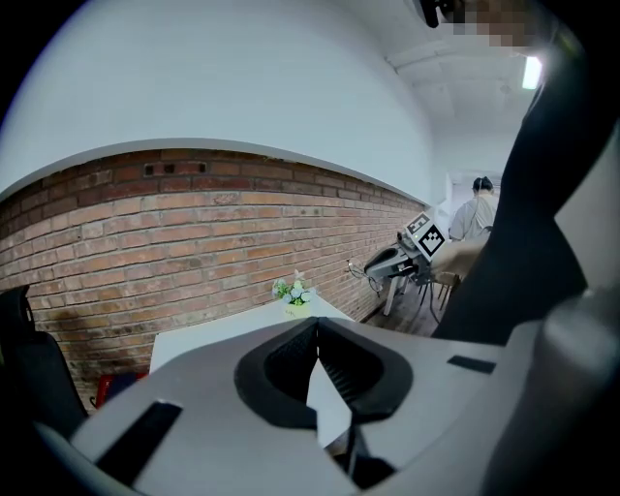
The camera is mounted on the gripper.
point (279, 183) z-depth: 62.6 cm.
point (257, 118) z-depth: 37.3 cm.
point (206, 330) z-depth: 48.7 cm.
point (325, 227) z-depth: 84.9 cm.
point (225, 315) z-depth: 58.5 cm.
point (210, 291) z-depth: 53.1 cm.
